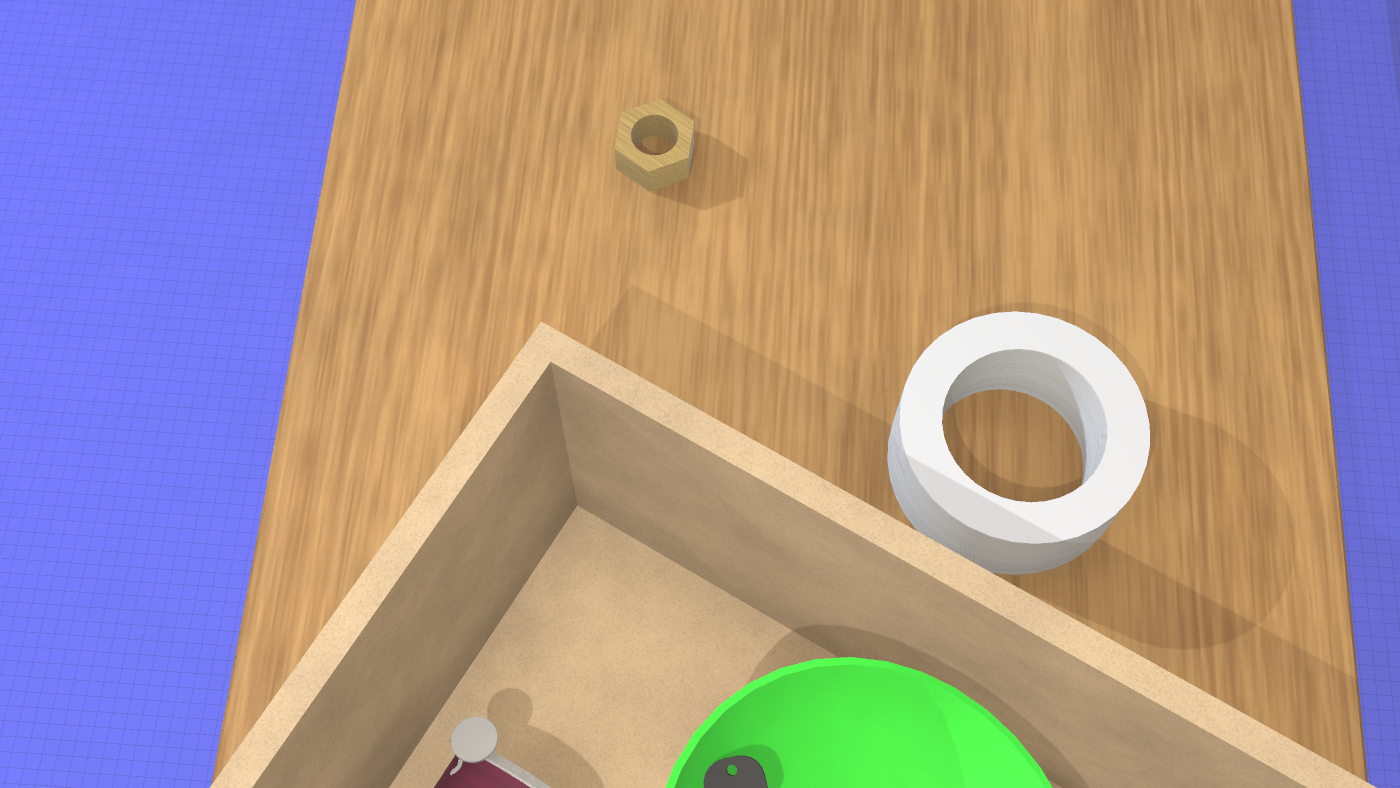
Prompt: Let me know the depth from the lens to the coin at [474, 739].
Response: 0.656 m.

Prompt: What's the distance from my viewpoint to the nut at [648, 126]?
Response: 0.837 m.

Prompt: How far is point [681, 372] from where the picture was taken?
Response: 0.793 m.

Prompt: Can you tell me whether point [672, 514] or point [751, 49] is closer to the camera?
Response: Point [672, 514].

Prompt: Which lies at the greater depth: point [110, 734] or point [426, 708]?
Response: Point [110, 734].

